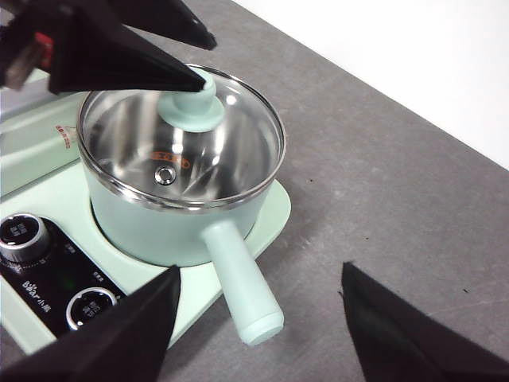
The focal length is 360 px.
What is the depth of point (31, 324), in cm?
25.0
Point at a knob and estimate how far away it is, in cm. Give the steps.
Location: (24, 232)
Endpoints: (25, 213), (25, 262)
Size in pixels = 262 - 213 = 49 px
Physical size ≈ 3.7 cm
Depth = focal length * physical size / size in pixels = 360 * 3.7 / 49 = 27.2 cm
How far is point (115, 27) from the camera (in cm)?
17.5
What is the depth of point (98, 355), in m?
0.072
